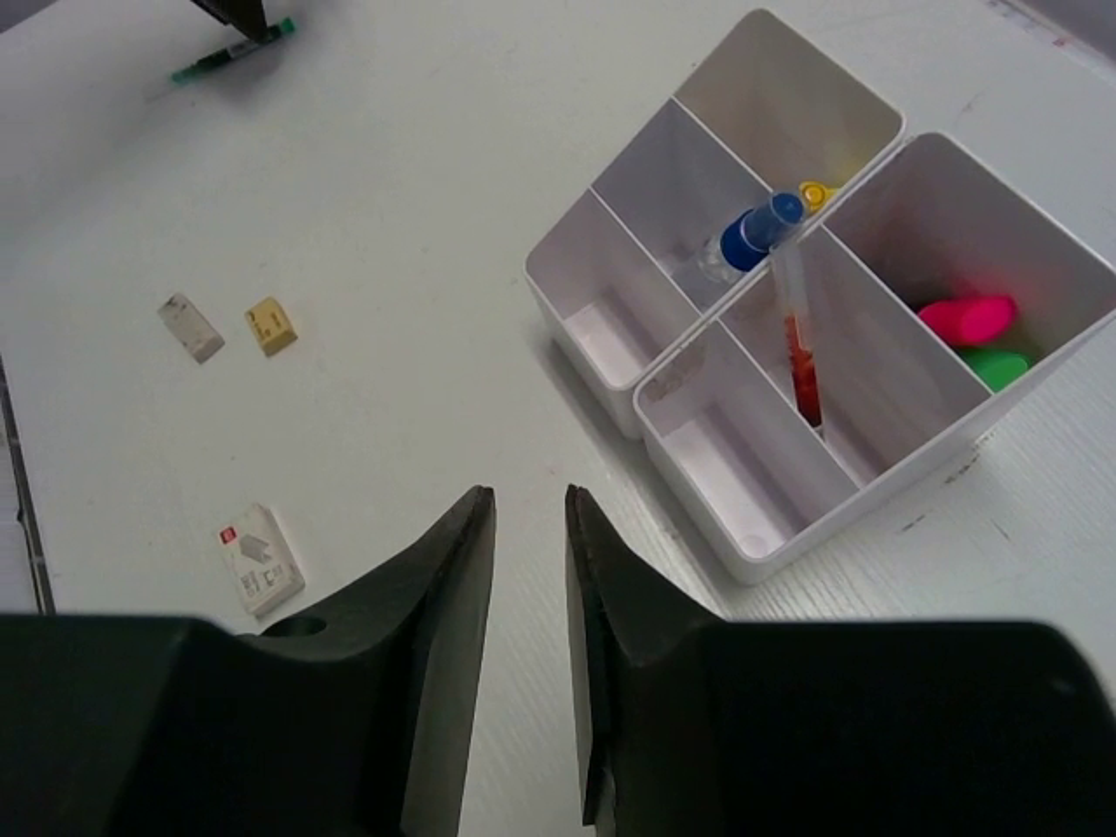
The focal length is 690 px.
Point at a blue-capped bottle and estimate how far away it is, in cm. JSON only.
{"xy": [729, 253], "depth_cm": 29.7}
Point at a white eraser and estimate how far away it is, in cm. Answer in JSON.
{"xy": [262, 565], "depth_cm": 37.4}
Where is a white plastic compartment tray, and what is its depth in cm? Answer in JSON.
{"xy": [769, 117], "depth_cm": 33.4}
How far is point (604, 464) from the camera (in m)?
0.374
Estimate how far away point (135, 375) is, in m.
0.464
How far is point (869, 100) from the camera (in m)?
0.273
